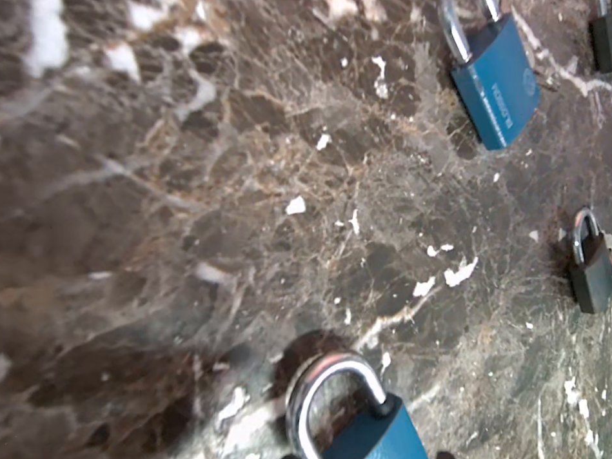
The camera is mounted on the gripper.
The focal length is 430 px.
Q1. Please compare the spot at pixel (247, 176) and the table at (23, 190) and say which is nearer to the camera. Format: JSON
A1. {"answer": "table at (23, 190)"}

Q2. What's the camera depth reading for the spot at pixel (287, 255)? (Unit: cm) Round it. Format: JSON
A2. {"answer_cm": 12}

Q3. Work out how far the spot at pixel (592, 356) is from the camera's viewpoint. (Unit: cm) Round it. Format: JSON
A3. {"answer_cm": 24}

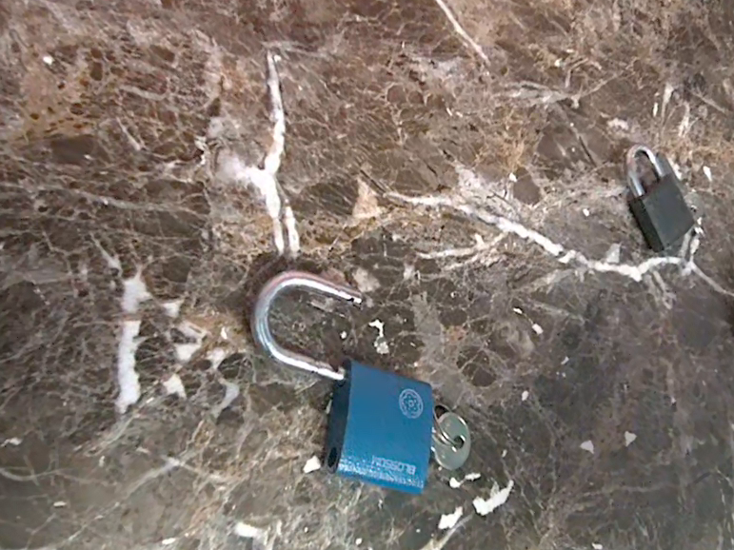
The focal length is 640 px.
Q4. Please compare the spot at pixel (214, 512) and the spot at pixel (569, 186) and say which is nearer to the camera. Format: JSON
A4. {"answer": "spot at pixel (214, 512)"}

Q5. What's the camera depth reading for the spot at pixel (58, 395)? (Unit: cm) Round it. Format: JSON
A5. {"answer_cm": 19}

Q6. Work out how far the spot at pixel (98, 134) is from the camera's viewpoint. (Unit: cm) Round it. Format: JSON
A6. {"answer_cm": 21}

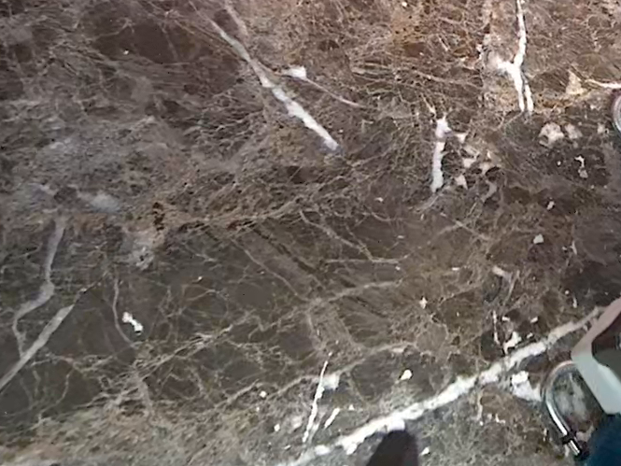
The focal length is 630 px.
Q7. What's the camera depth reading for the spot at pixel (270, 311)? (Unit: cm) Round it. Format: JSON
A7. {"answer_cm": 31}

Q8. Work out how far the held padlock at (610, 456) is from the camera's viewpoint. (Unit: cm) Round it. Format: JSON
A8. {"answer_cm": 29}

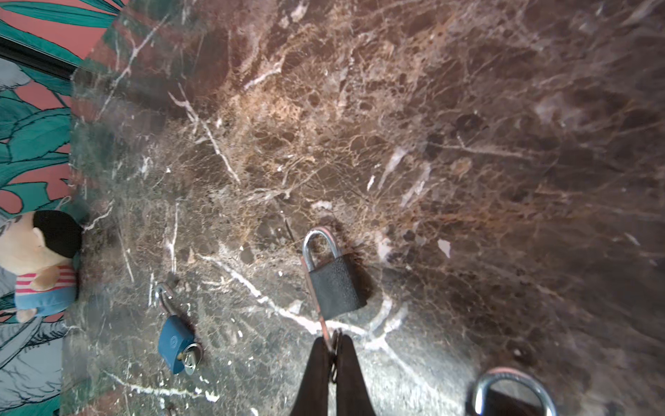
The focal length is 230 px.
Q9. What's the camera depth reading for the marble table at (468, 144)? (Unit: cm) Round it. Format: JSON
A9. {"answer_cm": 11}

Q10. Work out how far the spot at pixel (201, 121) is from the camera's viewpoint. (Unit: cm) Round it. Format: JSON
A10. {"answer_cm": 23}

